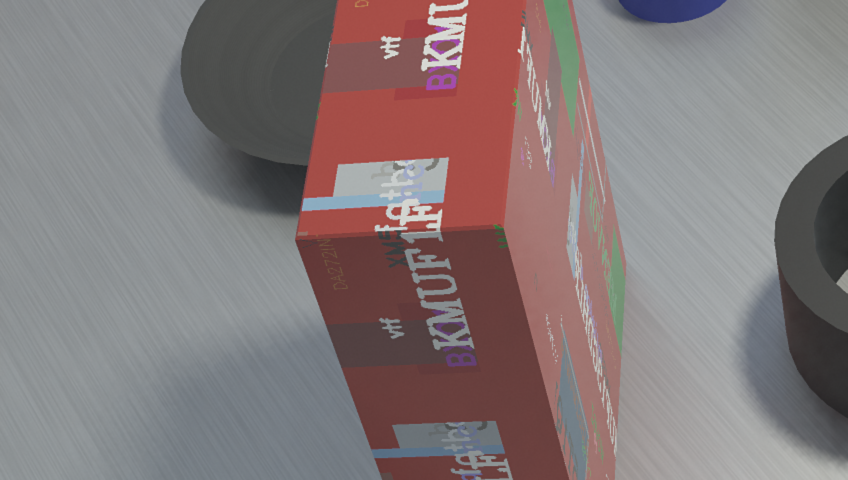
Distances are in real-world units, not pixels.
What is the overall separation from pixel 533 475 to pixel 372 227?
113 mm

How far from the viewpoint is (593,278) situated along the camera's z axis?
75.0 cm

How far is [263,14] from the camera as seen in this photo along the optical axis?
3.101 feet

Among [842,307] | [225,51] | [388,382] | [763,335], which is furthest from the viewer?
[225,51]

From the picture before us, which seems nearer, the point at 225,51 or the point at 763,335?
the point at 763,335

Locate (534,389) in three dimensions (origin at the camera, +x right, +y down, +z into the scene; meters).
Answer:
(0.031, 0.042, 0.647)

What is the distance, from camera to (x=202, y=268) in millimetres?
875

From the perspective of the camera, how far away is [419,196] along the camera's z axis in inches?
23.95

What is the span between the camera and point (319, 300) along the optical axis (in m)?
0.626

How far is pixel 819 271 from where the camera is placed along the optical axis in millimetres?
753

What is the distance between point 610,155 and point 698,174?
0.036m

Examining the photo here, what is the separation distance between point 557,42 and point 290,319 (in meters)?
0.194

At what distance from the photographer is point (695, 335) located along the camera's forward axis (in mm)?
807

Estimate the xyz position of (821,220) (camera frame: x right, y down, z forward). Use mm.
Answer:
(134, -7, 778)

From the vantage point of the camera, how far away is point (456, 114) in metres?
0.626

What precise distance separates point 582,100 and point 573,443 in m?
0.121

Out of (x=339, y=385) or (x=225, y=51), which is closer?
(x=339, y=385)

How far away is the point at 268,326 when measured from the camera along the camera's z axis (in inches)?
33.45

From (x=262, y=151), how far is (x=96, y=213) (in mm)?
78

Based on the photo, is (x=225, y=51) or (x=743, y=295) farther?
(x=225, y=51)

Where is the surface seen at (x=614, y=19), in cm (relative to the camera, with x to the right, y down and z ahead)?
(7.6, -8.8, 92.0)

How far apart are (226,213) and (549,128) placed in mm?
243

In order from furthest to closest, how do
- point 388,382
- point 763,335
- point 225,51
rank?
point 225,51, point 763,335, point 388,382
